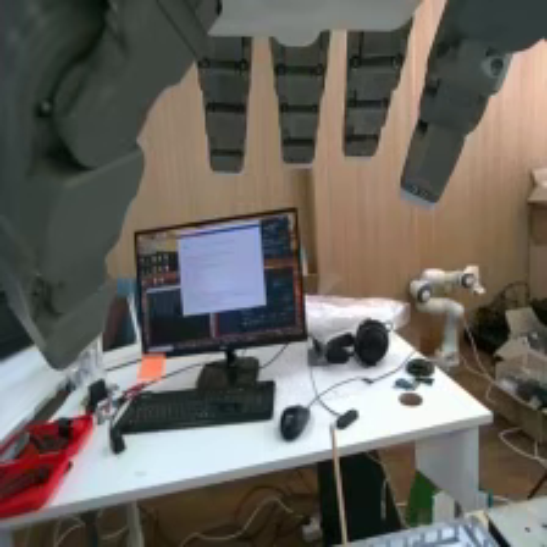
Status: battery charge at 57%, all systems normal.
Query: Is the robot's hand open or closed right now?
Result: It's open.
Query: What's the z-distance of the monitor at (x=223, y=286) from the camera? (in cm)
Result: 106.3cm
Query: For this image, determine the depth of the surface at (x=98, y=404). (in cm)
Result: 101.1cm
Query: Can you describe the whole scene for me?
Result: A white desk stands before a wood-panelled wall, holding a lit screen, a black keyboard, a mouse, headphones and a red tray or case at the left. A small white robot arm and some boxes are off to the right, with cables on the floor. Grey robotic fingers reach in from the top of the view.
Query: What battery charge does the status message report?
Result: 57%
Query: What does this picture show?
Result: A grey robotic hand hangs in front of a white desk with a computer, keyboard, mouse and headphones on it.
